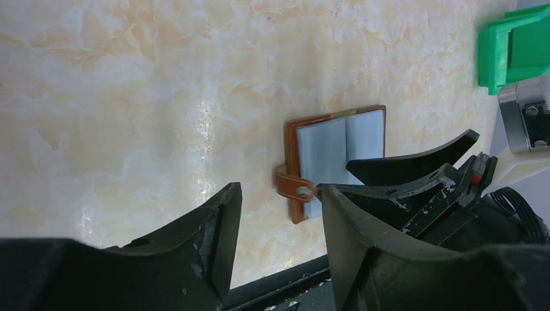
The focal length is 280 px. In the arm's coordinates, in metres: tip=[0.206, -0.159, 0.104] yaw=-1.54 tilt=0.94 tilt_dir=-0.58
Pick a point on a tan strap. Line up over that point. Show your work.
Tan strap: pixel (294, 187)
Where the gripper would land: (206, 166)
Gap right in the picture ≈ 0.072 m
Gap up in the picture ≈ -0.024 m
Picture right, in the arm's axes = (cos(yaw), sin(yaw)) = (cos(-1.54), sin(-1.54)) = (0.031, -1.000)
Picture up, in the arm's axes = (-sin(yaw), cos(yaw)) = (1.000, 0.031)
Move = gap right × picture right + gap up × picture up = 0.072 × (0.031, -1.000) + (-0.024) × (1.000, 0.031) = (-0.022, -0.073) m
New position = tip + move = (0.206, -0.159) + (-0.022, -0.073) = (0.184, -0.232) m
Distance to move = √((-0.022)² + (-0.073)²) = 0.076 m
Lined up before moving (within 0.02 m)? 0.076 ≥ 0.02, so no
